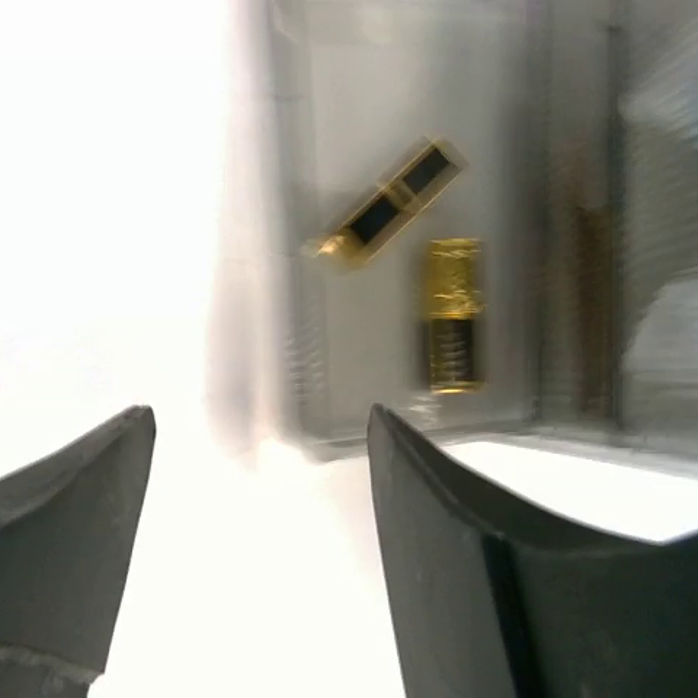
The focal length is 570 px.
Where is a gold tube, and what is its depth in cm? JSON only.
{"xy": [452, 306], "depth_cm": 31.5}
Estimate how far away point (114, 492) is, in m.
0.12
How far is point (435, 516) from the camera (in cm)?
8.8
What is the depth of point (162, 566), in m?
0.28
